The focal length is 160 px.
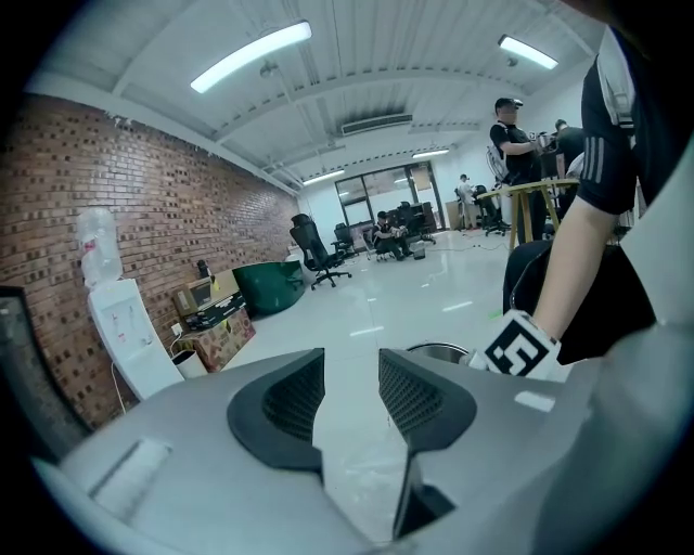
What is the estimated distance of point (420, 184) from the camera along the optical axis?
440.5 centimetres

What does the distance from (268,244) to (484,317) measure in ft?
10.347

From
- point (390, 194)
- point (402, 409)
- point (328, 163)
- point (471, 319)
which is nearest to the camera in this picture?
point (402, 409)

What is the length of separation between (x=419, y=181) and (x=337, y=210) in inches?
104.08

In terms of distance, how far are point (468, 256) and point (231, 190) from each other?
360.6 centimetres

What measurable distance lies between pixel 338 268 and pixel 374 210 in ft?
7.567

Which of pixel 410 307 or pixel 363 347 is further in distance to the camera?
pixel 410 307

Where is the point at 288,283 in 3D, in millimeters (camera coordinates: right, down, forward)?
(-792, 135, 2044)

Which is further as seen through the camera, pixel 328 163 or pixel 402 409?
pixel 328 163

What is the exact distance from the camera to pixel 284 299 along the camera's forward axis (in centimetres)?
194.0

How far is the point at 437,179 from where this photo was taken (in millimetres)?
4288

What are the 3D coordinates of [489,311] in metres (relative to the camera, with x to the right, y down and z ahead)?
(0.901, 0.250, 0.858)

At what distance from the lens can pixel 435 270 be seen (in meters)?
1.876

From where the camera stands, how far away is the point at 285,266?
2.044 m

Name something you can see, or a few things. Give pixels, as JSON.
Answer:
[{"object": "distance", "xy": [516, 140]}, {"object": "film", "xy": [362, 482]}]

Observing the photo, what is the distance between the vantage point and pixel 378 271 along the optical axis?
2.550m

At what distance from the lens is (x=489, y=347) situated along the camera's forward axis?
0.134 metres

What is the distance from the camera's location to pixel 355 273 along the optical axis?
2812mm
